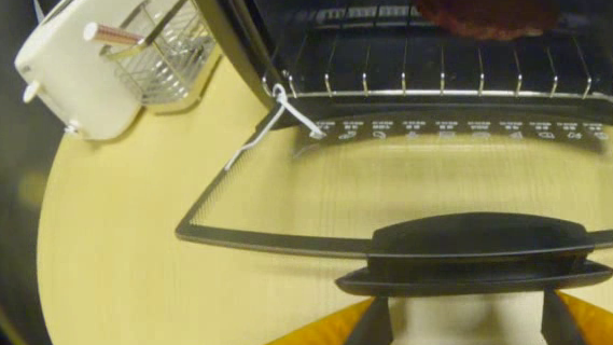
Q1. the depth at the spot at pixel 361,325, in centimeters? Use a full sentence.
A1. The spot at pixel 361,325 sits 12.1 cm from the camera.

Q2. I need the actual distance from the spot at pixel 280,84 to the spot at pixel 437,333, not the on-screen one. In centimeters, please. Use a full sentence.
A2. The segment joining the spot at pixel 280,84 and the spot at pixel 437,333 has a length of 20.4 cm.

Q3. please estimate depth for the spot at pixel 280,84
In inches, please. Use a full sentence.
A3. The range from the camera to the spot at pixel 280,84 is 9.1 in.

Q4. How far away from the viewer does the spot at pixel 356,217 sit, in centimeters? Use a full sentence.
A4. From the lens, the spot at pixel 356,217 is about 21.8 cm away.

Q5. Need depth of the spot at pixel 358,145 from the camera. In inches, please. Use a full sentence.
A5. In camera coordinates, the spot at pixel 358,145 has a depth of 9.5 in.

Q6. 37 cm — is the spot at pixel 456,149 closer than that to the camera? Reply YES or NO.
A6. YES.

